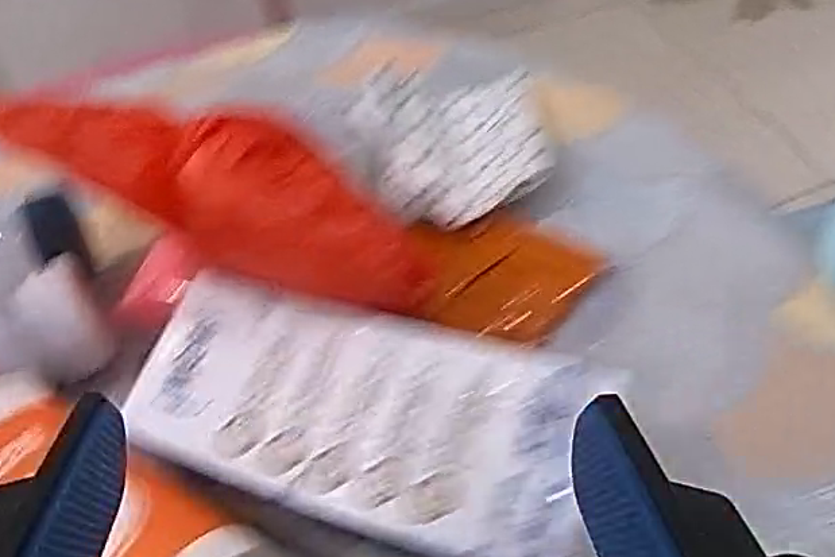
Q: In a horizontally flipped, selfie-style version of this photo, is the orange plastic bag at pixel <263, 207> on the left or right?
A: right
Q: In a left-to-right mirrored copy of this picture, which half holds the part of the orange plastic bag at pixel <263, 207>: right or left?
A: right
